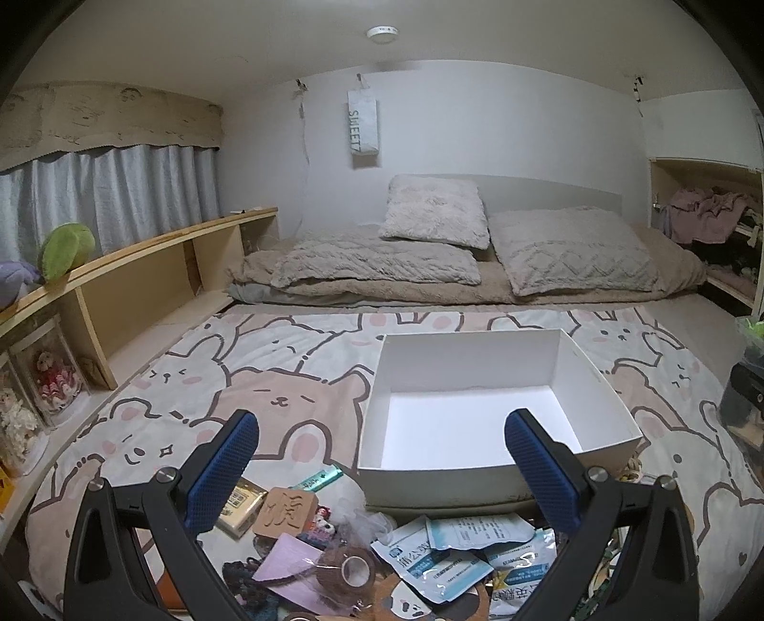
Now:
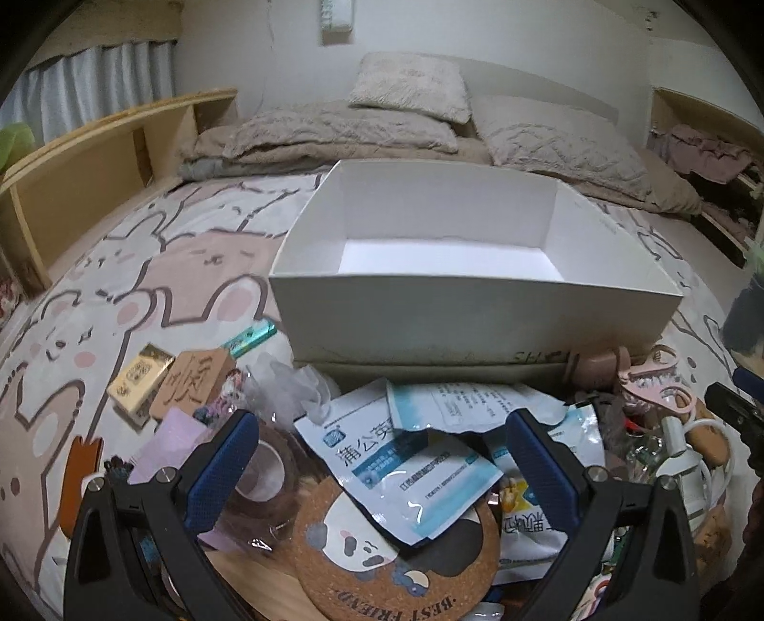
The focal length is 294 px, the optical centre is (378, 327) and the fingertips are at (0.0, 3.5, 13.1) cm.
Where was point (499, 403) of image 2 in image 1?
[494, 530]
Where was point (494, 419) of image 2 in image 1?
[489, 540]
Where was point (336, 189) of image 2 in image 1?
[385, 361]
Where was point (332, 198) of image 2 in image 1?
[382, 371]
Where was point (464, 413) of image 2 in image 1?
[471, 538]
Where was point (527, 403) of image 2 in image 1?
[512, 528]
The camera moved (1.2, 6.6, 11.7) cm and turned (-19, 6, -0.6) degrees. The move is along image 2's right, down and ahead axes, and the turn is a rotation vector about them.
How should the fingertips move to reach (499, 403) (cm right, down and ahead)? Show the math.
In image 1: (494, 530)
Lens distortion: too large to triangulate
Depth ≈ 15.1 cm
Right of the camera ≈ 6.8 cm
Down from the camera ≈ 4.3 cm
Offset = (right, down, depth) - fingertips = (6.8, 4.3, 15.1) - (0.0, 3.5, 13.1) = (6.8, 0.8, 2.0) cm
Between the fingers? no
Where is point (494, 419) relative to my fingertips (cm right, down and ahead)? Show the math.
In image 1: (489, 540)
Lens distortion: too large to triangulate
Depth ≈ 13.8 cm
Right of the camera ≈ 6.0 cm
Down from the camera ≈ 4.7 cm
Offset = (right, down, depth) - fingertips = (6.0, 4.7, 13.8) - (0.0, 3.5, 13.1) = (6.0, 1.2, 0.7) cm
Between the fingers? no
